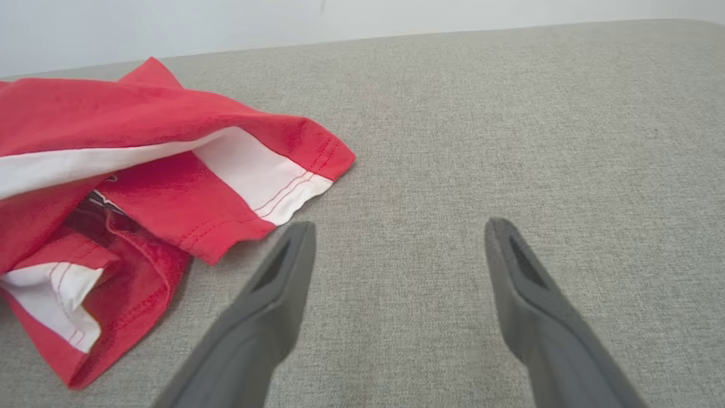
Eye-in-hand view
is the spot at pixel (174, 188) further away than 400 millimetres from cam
No.

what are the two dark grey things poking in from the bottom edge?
they're the two fingers of the gripper.

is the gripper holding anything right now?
no, the gripper is open with nothing between its fingers.

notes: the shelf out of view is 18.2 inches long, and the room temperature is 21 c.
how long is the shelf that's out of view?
18.2 inches

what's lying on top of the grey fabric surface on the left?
a red and white piece of cloth is lying on the grey fabric surface.

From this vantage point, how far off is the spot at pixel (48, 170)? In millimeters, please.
195 millimetres.

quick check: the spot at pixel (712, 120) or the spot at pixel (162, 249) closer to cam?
The spot at pixel (162, 249).

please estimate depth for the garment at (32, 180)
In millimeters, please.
193 millimetres.

